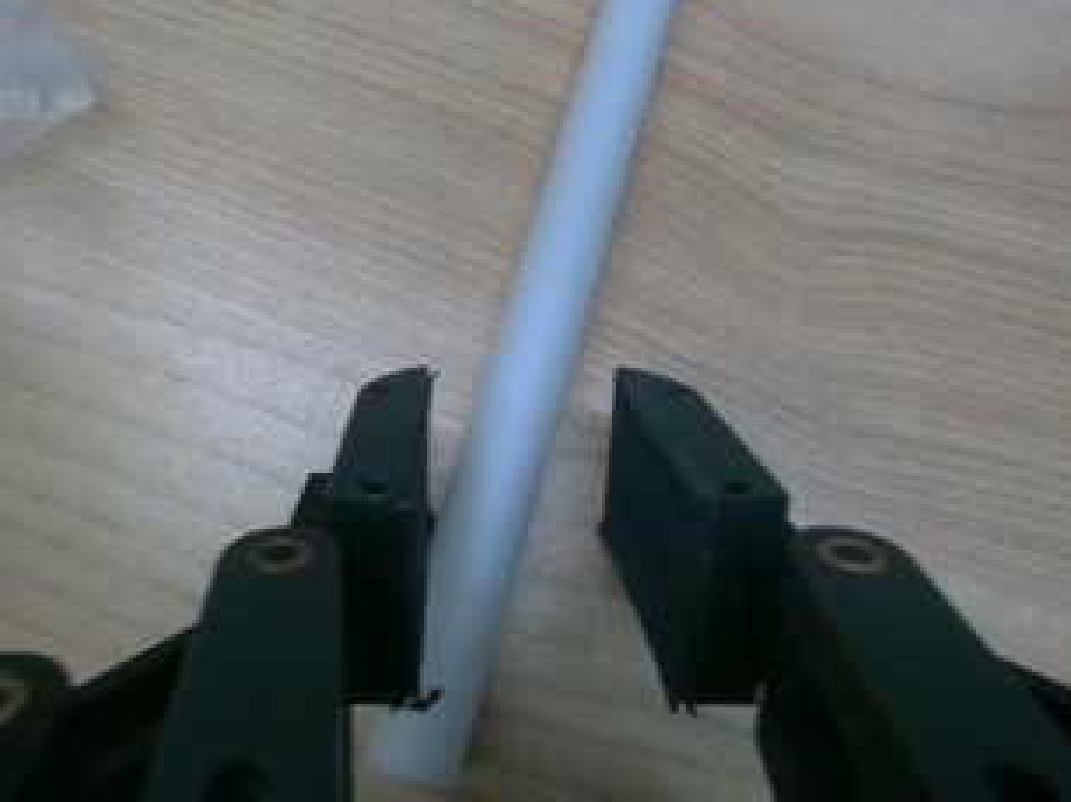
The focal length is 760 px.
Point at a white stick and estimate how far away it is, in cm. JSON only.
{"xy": [418, 744], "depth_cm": 8.9}
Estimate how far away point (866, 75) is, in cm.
13.3
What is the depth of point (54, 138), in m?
0.131
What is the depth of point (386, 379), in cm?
9.7
